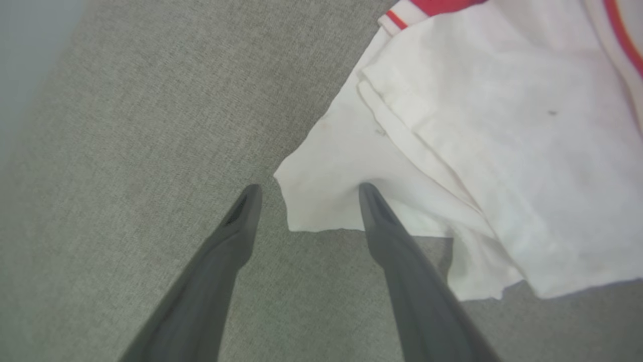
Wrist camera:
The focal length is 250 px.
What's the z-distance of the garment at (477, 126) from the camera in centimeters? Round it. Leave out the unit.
11
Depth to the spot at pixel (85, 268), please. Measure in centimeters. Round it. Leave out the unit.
15
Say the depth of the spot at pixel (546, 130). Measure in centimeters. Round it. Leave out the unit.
9
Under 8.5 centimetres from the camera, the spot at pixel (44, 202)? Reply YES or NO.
NO
